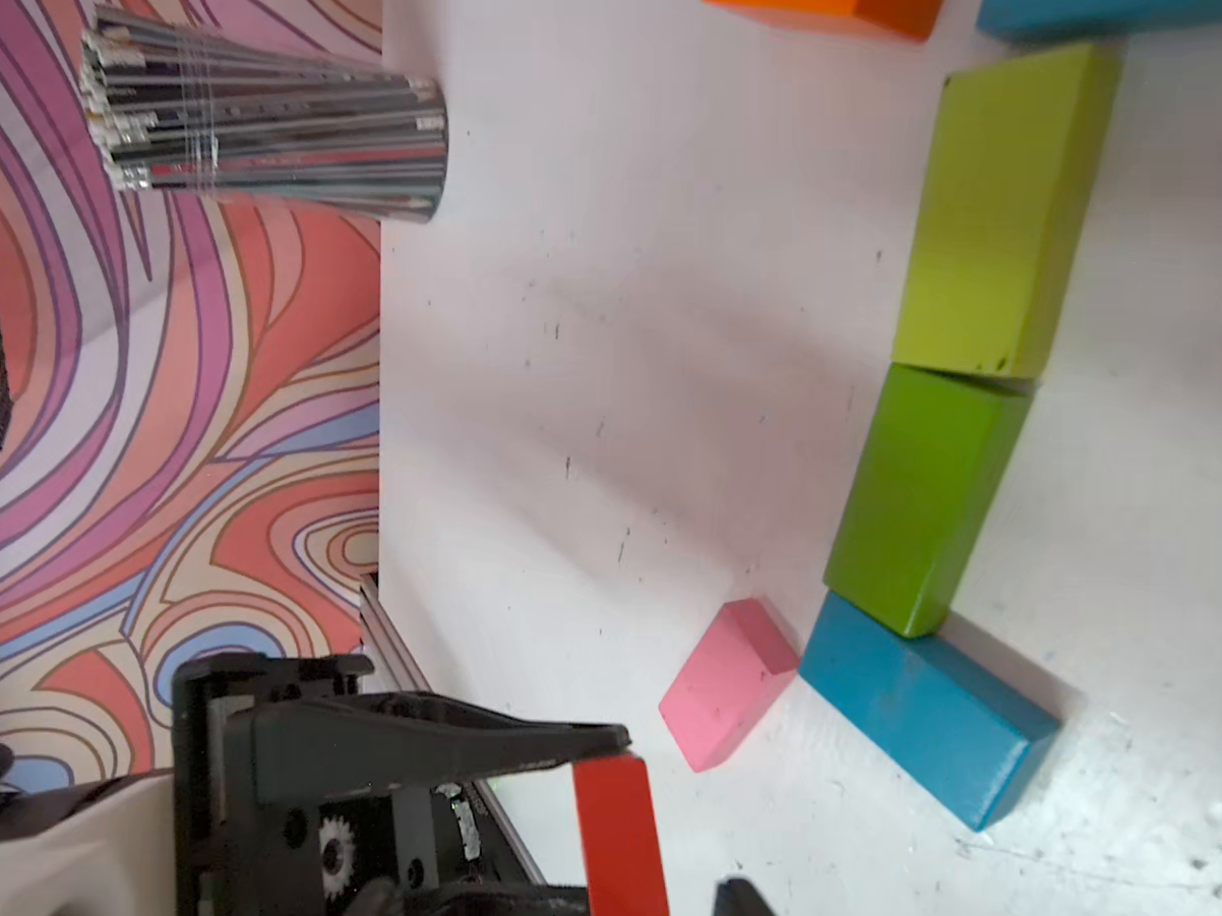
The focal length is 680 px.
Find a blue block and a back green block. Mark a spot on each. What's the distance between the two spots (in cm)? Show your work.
Blue block: pixel (959, 730), depth ≈ 16.6 cm
Back green block: pixel (1027, 112), depth ≈ 14.1 cm
Difference across the image ≈ 12.6 cm
Depth difference = 16.6 - 14.1 = 2.5 cm
Straight-line distance = sqrt(difference across the image^2 + depth difference^2) = sqrt(12.6^2 + 2.5^2) = 12.8 cm
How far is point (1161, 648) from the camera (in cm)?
14.2
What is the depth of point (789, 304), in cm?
21.5
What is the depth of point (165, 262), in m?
0.551
